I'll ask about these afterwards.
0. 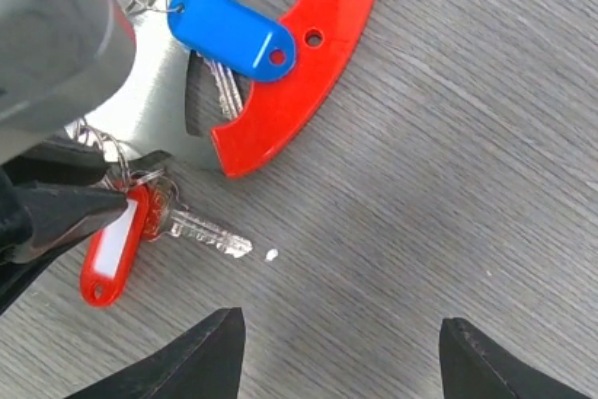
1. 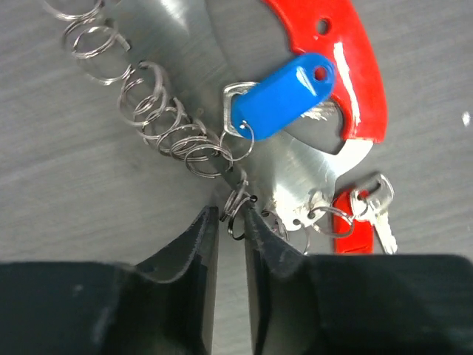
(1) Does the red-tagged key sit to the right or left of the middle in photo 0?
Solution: Left
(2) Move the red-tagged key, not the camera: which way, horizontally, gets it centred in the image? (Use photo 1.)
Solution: Left
